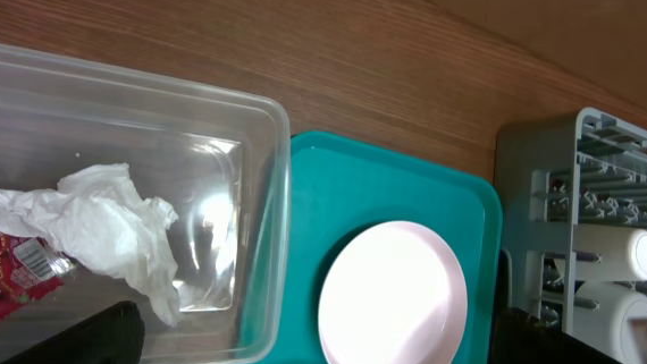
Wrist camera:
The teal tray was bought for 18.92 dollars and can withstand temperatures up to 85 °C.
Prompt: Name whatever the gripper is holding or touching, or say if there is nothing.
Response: nothing

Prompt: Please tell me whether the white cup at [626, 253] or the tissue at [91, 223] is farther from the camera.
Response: the white cup

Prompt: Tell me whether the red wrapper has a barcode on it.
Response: Yes, the red wrapper has a barcode on it.

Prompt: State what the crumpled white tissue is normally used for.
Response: wiping or cleaning

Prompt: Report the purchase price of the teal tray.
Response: The teal tray was bought for 18.92 dollars.

